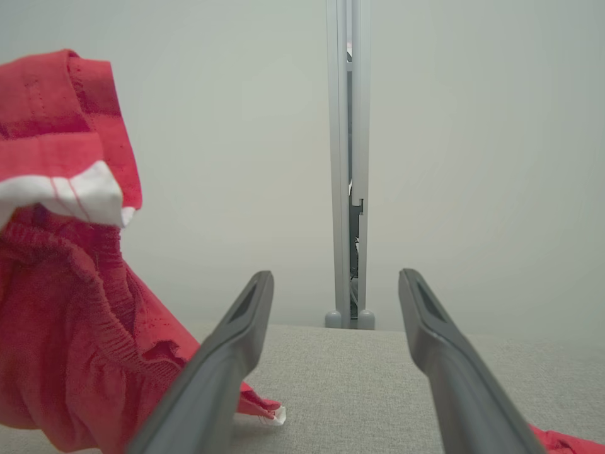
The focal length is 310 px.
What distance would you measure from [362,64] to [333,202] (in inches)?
10.05

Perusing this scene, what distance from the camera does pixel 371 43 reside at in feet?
1.847

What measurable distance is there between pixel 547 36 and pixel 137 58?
0.735 m

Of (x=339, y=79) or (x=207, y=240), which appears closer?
(x=339, y=79)

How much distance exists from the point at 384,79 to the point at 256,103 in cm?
24.3

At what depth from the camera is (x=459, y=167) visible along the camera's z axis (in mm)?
571

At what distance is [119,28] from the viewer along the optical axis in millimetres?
638

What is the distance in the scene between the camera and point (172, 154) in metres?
0.677

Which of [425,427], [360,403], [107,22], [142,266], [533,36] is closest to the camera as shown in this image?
[425,427]

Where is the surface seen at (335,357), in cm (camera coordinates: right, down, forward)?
(3.7, 14.9, 34.2)

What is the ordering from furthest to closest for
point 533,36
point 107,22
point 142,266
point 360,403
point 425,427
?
point 142,266 → point 107,22 → point 533,36 → point 360,403 → point 425,427

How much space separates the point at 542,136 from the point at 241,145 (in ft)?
1.835

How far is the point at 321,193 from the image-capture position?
0.638 m

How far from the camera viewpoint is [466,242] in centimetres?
59.8

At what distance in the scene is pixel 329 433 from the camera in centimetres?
23.8

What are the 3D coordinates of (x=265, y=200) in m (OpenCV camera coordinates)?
(-0.075, -0.053, 0.664)

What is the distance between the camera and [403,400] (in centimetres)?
26.8

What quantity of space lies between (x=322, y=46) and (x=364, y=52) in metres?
0.076

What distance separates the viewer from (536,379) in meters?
0.283

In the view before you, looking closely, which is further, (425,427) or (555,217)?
(555,217)

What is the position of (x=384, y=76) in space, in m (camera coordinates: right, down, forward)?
(0.149, -0.271, 0.571)

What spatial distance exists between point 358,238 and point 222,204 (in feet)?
0.967

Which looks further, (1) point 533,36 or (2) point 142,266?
(2) point 142,266
